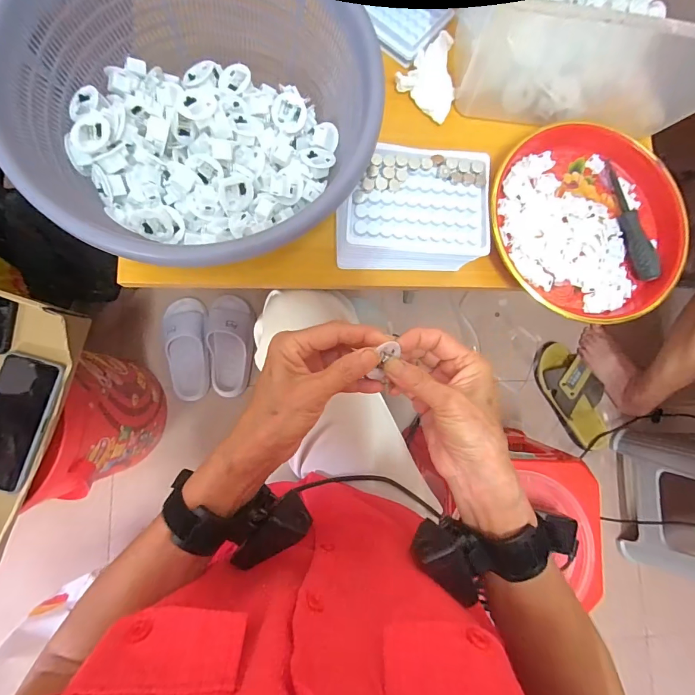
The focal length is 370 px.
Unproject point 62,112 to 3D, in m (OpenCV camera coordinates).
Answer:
(-0.246, -0.202, 0.322)

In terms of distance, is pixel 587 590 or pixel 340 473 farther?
pixel 587 590

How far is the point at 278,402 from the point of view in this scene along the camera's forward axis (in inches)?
9.56

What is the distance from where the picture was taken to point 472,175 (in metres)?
0.343

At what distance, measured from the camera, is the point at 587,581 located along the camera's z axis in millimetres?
601

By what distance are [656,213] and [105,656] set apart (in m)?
0.613

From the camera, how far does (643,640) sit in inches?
35.04

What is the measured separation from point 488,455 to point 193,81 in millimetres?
420

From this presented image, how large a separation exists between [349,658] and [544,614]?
15.9 cm

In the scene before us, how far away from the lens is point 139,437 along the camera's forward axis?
0.716 meters

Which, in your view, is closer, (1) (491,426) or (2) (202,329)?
(1) (491,426)

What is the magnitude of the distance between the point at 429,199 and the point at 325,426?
0.807 feet

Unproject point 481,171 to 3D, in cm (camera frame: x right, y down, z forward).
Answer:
(12.3, -16.2, 34.4)

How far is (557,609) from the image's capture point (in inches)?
10.42

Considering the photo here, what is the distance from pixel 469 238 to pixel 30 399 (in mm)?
558

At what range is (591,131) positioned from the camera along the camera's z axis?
0.418 metres

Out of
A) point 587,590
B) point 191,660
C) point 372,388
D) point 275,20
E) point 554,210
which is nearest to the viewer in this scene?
point 191,660

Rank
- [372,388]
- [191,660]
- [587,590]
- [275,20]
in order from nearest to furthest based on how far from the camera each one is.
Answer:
[191,660] → [372,388] → [275,20] → [587,590]

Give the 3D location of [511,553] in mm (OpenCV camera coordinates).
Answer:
(115, 144, 262)

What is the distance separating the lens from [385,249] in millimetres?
336

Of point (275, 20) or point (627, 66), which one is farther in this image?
point (627, 66)

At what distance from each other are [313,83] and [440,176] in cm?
16.1

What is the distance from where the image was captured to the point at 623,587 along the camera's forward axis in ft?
2.957
